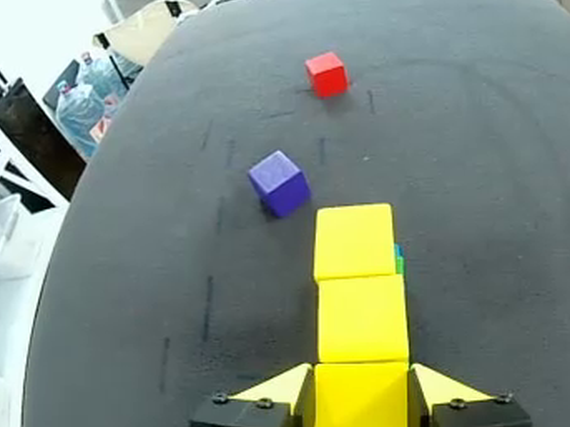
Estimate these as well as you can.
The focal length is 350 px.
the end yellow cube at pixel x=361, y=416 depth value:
3.5 inches
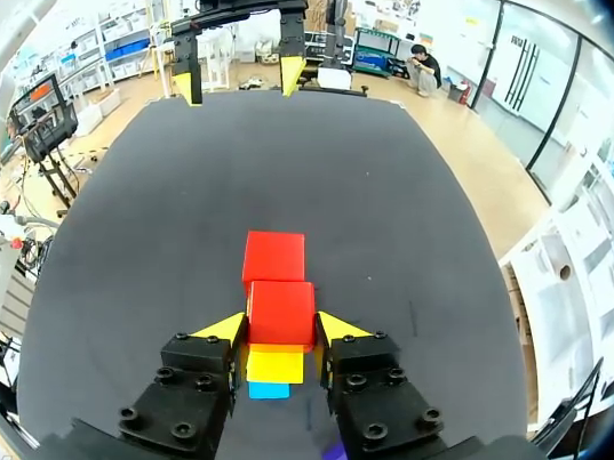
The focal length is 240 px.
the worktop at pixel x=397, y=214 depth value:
12.2 inches
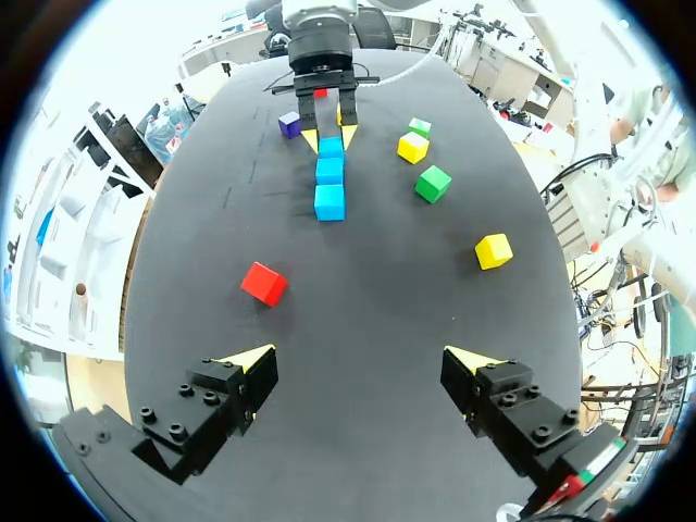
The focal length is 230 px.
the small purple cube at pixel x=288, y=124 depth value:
11.2 inches
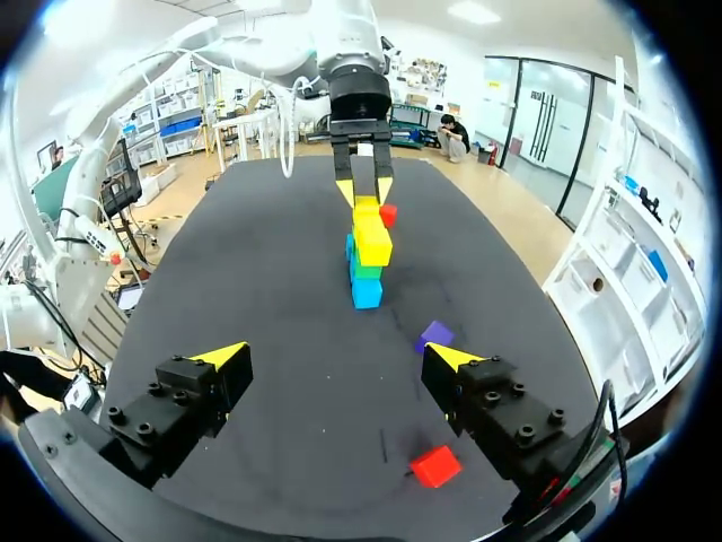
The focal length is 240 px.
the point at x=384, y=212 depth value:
16.3 inches
